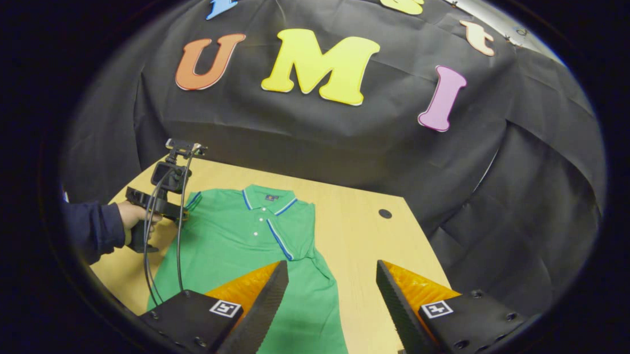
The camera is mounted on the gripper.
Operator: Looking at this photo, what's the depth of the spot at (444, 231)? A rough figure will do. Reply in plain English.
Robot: The camera sees the spot at (444, 231) at a depth of 769 mm.
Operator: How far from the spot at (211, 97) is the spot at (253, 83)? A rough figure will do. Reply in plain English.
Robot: The 3D distance between the spot at (253, 83) and the spot at (211, 97) comes to 184 mm.
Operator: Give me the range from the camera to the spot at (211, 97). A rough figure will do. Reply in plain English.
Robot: The depth of the spot at (211, 97) is 564 mm.
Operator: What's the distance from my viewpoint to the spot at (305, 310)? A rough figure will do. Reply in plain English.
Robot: Seen from the camera, the spot at (305, 310) lies at a depth of 259 mm.
